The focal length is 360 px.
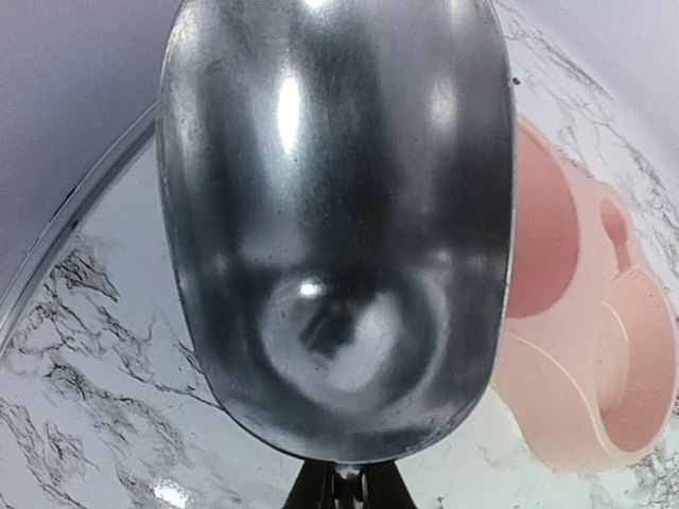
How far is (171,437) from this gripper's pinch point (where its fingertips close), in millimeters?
105

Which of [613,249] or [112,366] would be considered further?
[613,249]

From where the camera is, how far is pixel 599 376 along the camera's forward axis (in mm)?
209

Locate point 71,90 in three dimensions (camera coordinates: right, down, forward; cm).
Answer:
(-15.0, -9.3, 14.0)

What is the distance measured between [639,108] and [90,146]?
0.610 meters

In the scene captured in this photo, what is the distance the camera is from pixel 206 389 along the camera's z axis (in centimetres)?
15.6

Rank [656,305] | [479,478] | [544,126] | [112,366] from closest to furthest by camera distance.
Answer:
1. [112,366]
2. [479,478]
3. [656,305]
4. [544,126]

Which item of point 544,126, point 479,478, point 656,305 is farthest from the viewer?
point 544,126

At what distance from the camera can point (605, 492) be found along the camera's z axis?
0.198m

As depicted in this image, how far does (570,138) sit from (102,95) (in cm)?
37.5

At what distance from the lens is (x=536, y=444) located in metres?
0.185

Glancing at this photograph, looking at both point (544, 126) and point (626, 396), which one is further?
point (544, 126)

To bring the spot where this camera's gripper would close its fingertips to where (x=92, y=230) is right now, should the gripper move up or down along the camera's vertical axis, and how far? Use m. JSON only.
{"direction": "up", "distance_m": 0.070}

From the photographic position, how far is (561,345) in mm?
154

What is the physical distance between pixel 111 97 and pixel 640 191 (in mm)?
490

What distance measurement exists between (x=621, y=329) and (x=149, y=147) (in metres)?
0.352

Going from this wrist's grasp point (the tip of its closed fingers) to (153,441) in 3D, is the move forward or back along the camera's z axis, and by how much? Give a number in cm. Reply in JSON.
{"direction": "forward", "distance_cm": 4.9}

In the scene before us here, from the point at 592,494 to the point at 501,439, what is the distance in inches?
4.89

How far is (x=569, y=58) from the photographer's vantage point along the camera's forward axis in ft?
1.095

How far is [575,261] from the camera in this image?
0.563 ft

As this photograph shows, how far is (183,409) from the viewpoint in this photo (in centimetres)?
15.0

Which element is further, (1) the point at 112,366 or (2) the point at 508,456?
(2) the point at 508,456

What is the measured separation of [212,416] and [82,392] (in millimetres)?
70

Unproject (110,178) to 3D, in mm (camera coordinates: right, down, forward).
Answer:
(-140, -49, 178)

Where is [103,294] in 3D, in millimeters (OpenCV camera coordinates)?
(-123, 16, 152)

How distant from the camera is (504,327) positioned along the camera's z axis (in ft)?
0.485

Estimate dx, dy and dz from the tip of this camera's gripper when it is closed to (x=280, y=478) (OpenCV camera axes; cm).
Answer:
(-3.3, 5.4, 6.0)
